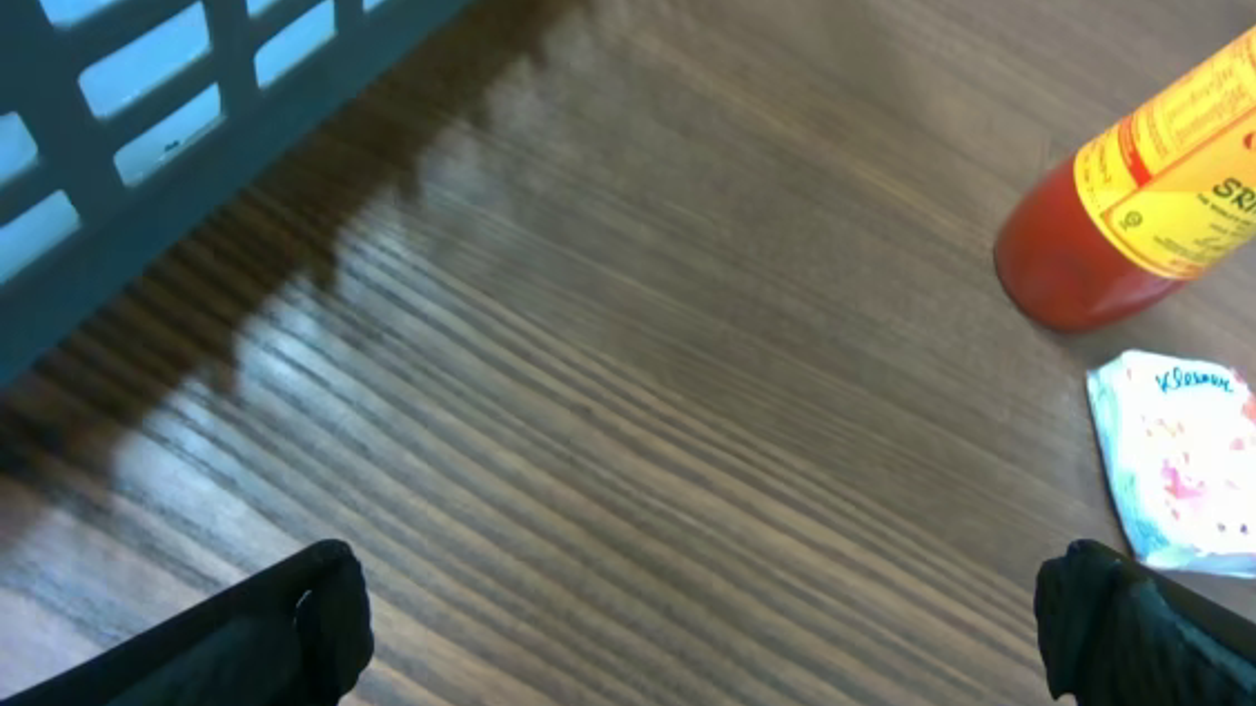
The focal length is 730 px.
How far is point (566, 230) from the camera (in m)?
0.23
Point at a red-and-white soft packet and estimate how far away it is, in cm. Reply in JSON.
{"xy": [1210, 511], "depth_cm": 23.3}
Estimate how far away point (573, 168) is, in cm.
24.5
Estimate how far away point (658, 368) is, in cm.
22.0
